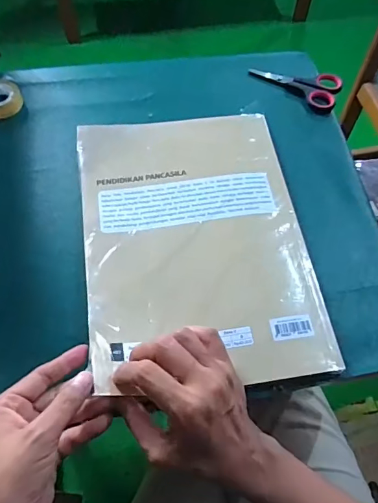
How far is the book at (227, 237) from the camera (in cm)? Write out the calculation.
Edges: (246, 114), (246, 385)
True size across the line of sight ≈ 25.9 cm
Size in pixels = 385 − 114 = 271 px
Focal length ≈ 430 px
Distance = focal length × true size ÷ size in pixels = 430 × 25.9 ÷ 271 = 41.1 cm
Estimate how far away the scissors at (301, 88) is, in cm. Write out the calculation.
Edges: (248, 74), (341, 80)
True size across the line of sight ≈ 11.3 cm
Size in pixels = √((341 − 248)² + (80 − 74)²) = 93 px
Distance = focal length × true size ÷ size in pixels = 430 × 11.3 ÷ 93 = 52.2 cm
